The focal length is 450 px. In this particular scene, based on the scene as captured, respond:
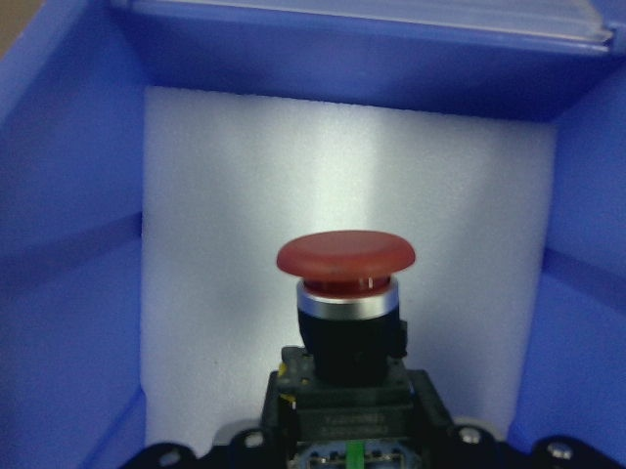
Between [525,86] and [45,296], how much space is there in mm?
179

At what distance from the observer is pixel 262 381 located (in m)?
0.210

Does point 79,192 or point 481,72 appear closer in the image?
point 79,192

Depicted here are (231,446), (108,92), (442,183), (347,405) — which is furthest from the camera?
(442,183)

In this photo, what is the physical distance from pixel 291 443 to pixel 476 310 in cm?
11.0

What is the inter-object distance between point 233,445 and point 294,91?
13.3 cm

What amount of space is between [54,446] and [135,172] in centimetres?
10.2

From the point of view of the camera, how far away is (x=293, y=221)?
0.198 m

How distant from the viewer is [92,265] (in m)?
0.157

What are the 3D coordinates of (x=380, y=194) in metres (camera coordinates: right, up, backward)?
(0.028, 0.017, -0.196)

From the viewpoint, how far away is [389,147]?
0.633 feet

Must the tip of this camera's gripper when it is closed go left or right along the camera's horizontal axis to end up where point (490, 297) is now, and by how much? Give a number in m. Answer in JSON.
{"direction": "right", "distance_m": 0.066}

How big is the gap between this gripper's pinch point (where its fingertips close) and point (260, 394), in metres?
0.066

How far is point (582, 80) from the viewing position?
16.6 cm

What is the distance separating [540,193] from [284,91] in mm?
117

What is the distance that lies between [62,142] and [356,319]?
0.100 m

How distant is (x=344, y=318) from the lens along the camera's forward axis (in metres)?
0.134

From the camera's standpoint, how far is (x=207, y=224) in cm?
19.8

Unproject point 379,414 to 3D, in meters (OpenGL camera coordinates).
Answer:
(0.019, -0.052, -0.132)

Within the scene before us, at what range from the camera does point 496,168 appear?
0.194 meters

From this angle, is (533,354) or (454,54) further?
(533,354)

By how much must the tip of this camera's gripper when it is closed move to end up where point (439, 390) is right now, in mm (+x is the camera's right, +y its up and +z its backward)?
(46, -15, -51)

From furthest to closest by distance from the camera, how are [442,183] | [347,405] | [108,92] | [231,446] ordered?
[442,183] > [108,92] > [347,405] > [231,446]

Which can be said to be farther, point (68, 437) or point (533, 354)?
point (533, 354)

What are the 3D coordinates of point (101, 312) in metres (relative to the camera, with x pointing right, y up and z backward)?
(-0.078, -0.028, -0.166)

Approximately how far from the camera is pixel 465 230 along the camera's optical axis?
198 millimetres

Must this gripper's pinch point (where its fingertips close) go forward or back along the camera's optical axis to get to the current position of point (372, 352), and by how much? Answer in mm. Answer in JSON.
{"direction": "back", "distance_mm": 24}
